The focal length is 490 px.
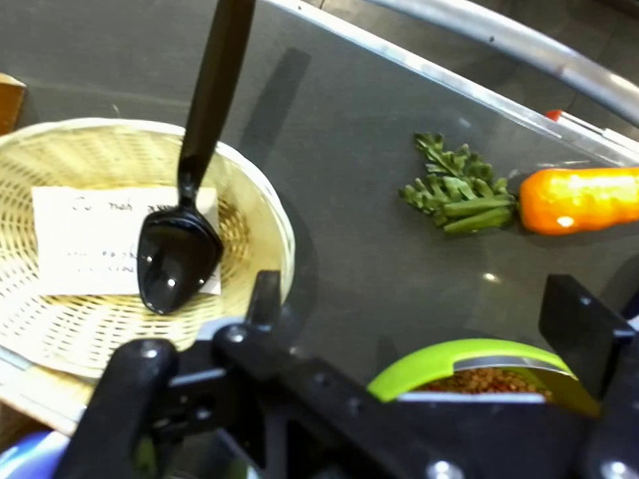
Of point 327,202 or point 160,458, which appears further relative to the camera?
point 327,202

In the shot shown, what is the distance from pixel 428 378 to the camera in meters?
0.255

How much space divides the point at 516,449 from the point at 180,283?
0.879ft

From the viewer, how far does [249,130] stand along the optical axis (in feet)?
1.106

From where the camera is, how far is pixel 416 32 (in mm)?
400

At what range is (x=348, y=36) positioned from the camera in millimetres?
314

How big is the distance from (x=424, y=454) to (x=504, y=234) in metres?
0.278

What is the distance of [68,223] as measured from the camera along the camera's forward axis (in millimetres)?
354

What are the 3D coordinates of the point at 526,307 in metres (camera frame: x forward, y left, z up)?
(0.333, -0.142, -0.047)

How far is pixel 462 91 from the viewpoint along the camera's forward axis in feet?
1.018

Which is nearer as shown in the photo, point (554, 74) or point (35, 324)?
point (35, 324)

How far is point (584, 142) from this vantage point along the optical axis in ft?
1.009

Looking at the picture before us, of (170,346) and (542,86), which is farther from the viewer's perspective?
(542,86)

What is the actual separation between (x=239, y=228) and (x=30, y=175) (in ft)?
0.489

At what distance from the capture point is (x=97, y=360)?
335 mm

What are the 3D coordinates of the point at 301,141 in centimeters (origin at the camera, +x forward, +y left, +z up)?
(33.3, 1.2, 6.7)

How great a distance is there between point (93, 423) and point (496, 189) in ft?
0.894
